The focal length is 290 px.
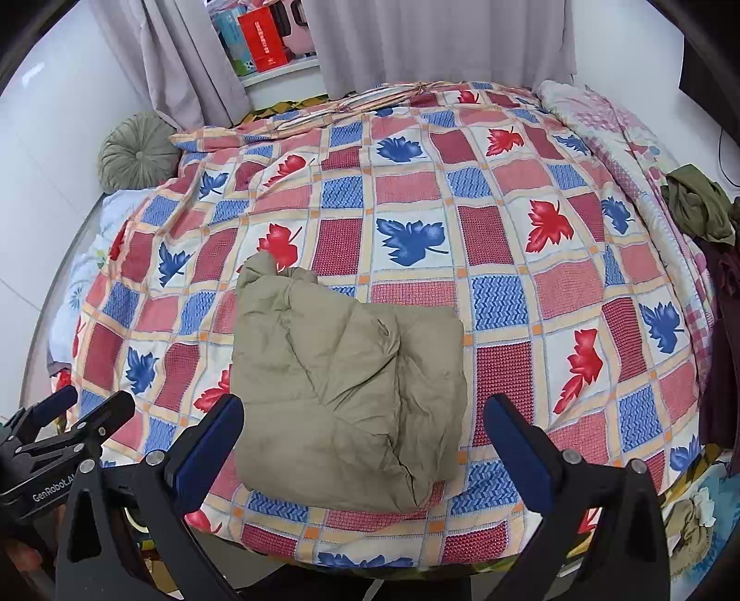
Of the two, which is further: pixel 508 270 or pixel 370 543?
pixel 508 270

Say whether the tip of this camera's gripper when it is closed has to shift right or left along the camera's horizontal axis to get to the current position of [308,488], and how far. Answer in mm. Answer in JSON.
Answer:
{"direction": "left", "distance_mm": 60}

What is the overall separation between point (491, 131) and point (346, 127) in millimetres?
421

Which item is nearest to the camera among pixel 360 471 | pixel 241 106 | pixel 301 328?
pixel 360 471

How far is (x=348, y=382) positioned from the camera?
315mm

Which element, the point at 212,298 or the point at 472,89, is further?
the point at 472,89

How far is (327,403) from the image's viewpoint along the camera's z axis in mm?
307

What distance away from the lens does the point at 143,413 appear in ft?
1.455

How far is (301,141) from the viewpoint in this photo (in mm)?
710

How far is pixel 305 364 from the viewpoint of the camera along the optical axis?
32.6 centimetres

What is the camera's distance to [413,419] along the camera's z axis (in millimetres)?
305

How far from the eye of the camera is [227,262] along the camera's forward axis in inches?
22.43

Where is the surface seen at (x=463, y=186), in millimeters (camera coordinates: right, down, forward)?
(225, -291, 562)

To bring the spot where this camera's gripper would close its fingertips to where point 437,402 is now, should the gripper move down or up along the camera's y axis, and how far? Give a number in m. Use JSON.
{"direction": "down", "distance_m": 0.061}

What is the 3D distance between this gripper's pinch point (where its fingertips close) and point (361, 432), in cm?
18.0

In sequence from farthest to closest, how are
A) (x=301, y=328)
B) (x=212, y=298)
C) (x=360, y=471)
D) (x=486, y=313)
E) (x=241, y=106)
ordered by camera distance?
(x=241, y=106), (x=212, y=298), (x=486, y=313), (x=301, y=328), (x=360, y=471)

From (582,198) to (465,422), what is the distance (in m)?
0.569

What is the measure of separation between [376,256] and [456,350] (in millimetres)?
266

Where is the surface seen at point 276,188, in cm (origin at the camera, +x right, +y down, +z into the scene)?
(-21.4, -31.9, 63.8)

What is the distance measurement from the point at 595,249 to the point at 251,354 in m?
0.627

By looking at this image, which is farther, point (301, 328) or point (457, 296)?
point (457, 296)

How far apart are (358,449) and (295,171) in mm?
629

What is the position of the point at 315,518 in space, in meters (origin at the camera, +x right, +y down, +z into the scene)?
(-0.065, 0.280, 0.316)

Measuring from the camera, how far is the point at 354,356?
0.324 m

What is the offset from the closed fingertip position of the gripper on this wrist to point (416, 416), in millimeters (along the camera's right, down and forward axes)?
(60, 77, 177)

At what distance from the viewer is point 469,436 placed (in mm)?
352

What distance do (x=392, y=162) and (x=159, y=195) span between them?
66.7 cm
